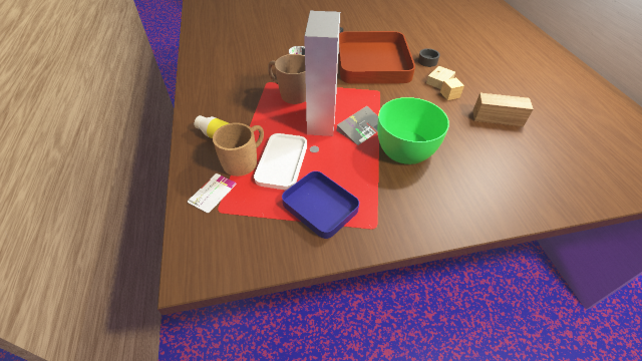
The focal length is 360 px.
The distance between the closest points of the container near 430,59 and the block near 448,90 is 11 cm.
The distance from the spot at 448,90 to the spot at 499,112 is 13 cm.
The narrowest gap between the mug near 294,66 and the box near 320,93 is 2 cm.
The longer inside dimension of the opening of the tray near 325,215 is 12 cm.
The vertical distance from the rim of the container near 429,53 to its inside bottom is 2 cm.
